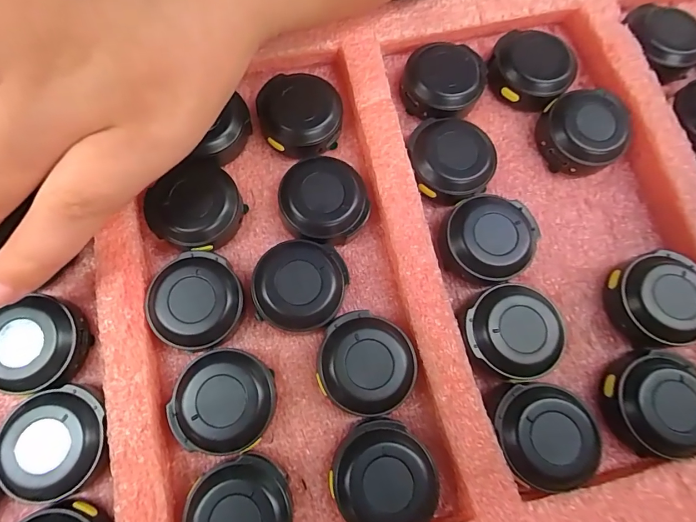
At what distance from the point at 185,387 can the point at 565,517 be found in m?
0.111

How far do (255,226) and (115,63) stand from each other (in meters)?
0.064

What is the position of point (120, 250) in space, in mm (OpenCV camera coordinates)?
(-72, -3, 123)

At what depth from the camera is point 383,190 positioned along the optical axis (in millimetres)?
137

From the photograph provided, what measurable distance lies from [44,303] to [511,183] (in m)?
0.161

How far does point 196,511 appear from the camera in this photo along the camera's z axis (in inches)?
4.26

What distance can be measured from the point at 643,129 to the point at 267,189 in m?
0.136

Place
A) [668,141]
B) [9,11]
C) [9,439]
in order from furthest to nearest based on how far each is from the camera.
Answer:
1. [668,141]
2. [9,439]
3. [9,11]

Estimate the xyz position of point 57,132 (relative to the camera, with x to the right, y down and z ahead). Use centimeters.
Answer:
(-6.9, -3.1, 9.1)

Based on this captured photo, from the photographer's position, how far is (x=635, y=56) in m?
0.161

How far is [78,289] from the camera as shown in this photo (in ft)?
0.420

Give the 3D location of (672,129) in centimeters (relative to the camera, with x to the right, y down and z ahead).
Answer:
(11.2, -4.6, 15.1)

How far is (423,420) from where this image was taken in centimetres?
12.9

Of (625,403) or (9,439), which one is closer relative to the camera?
(9,439)

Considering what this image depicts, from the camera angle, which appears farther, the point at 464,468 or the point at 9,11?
the point at 464,468

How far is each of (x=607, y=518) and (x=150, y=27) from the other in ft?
0.568

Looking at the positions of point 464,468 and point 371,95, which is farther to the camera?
point 371,95

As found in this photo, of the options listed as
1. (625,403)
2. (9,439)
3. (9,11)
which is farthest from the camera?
(625,403)

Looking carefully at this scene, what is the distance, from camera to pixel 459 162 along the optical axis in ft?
0.467

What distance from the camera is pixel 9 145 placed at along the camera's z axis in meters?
0.088

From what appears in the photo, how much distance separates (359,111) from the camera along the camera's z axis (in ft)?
0.476

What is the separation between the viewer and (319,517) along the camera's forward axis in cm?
11.9

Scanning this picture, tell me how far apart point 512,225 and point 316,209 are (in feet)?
0.209
